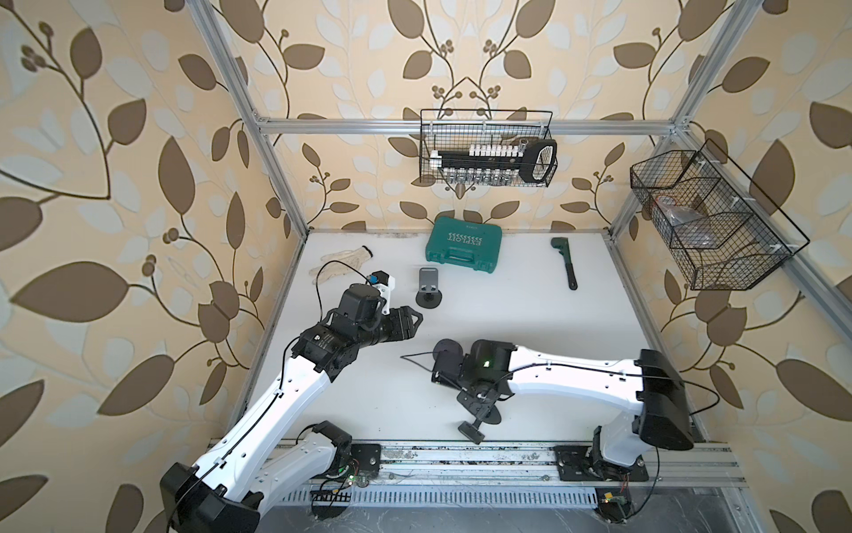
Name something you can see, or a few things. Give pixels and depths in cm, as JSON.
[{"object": "black socket set holder", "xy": [489, 164], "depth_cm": 85.0}, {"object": "clear plastic bag", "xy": [691, 228], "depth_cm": 71.5}]
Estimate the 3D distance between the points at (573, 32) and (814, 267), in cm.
68.3
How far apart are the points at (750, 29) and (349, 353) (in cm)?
109.6
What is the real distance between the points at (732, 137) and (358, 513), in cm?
121.4
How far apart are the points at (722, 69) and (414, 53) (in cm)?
74.9
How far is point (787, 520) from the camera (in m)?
0.65
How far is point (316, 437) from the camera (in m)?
0.64
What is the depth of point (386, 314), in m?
0.67
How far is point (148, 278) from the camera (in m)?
0.62
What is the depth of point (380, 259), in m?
1.14
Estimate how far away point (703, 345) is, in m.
0.85
